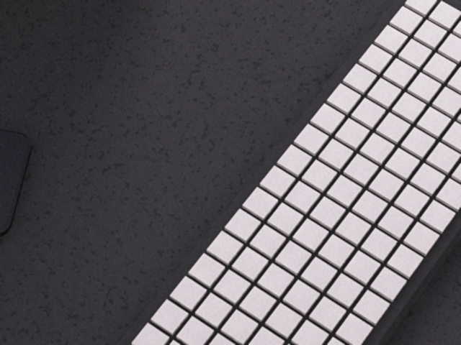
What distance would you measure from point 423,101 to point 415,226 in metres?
0.094

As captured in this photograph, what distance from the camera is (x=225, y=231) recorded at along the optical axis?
3.035 ft

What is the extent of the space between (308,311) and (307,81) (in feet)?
0.570

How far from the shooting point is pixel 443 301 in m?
0.919

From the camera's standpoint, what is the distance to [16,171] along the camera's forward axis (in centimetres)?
95.1

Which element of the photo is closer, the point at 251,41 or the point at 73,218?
the point at 73,218

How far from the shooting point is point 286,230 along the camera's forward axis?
0.922 metres

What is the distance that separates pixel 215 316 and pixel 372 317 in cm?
9.4

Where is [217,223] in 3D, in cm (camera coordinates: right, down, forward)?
(-0.8, 3.2, 92.8)

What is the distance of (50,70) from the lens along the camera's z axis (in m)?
0.998

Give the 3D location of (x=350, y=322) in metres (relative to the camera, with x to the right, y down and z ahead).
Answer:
(0.072, 0.090, 0.893)

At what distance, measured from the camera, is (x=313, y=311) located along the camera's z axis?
0.896m

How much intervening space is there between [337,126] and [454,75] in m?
0.087

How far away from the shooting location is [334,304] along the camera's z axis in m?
0.899

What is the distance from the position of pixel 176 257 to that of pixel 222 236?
0.112 feet

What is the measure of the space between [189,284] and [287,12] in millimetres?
223

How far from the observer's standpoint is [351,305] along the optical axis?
901mm

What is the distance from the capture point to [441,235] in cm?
92.5

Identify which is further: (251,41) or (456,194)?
(251,41)

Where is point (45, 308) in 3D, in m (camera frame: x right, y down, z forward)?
(-0.114, 0.084, 0.914)
